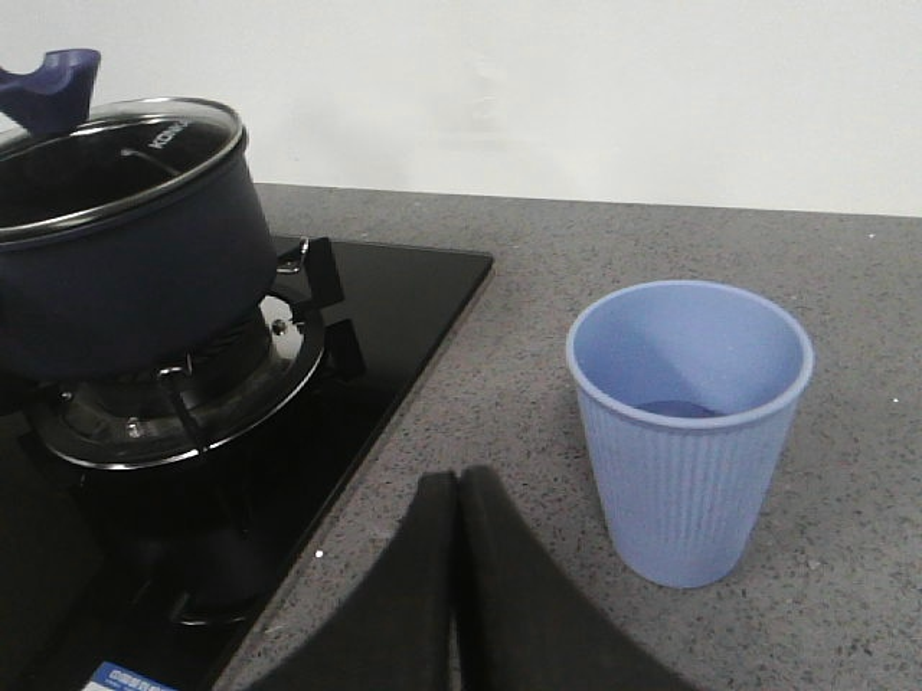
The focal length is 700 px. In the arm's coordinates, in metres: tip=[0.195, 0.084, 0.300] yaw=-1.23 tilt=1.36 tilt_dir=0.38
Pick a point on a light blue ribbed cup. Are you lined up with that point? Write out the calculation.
Light blue ribbed cup: at (693, 370)
Where the gripper would land, going straight down: below the picture
Gap right in the picture ≈ 0.080 m
Gap up in the picture ≈ 0.157 m
Picture right, in the arm's axes = (cos(yaw), sin(yaw)) = (cos(-1.23), sin(-1.23)) = (0.334, -0.942)
Picture up, in the arm's axes = (-sin(yaw), cos(yaw)) = (0.942, 0.334)
Move = gap right × picture right + gap up × picture up = 0.080 × (0.334, -0.942) + 0.157 × (0.942, 0.334) = (0.175, -0.023) m
Target = tip + move = (0.195, 0.084) + (0.175, -0.023) = (0.370, 0.061) m
Length of the move = √(0.175² + (-0.023)²) = 0.177 m
Lined up (within 0.02 m)? 0.177 ≥ 0.02, so no
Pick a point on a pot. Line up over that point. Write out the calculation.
Pot: at (136, 245)
Where the gripper would land, going straight down: below the picture
Gap right in the picture ≈ -0.150 m
Gap up in the picture ≈ 0.207 m
Picture right, in the arm's axes = (cos(yaw), sin(yaw)) = (cos(-1.23), sin(-1.23)) = (0.334, -0.942)
Picture up, in the arm's axes = (-sin(yaw), cos(yaw)) = (0.942, 0.334)
Move = gap right × picture right + gap up × picture up = -0.150 × (0.334, -0.942) + 0.207 × (0.942, 0.334) = (0.145, 0.210) m
Target = tip + move = (0.195, 0.084) + (0.145, 0.210) = (0.340, 0.294) m
Length of the move = √(0.145² + 0.210²) = 0.255 m
Lined up before the move (within 0.02 m)? 0.255 ≥ 0.02, so no
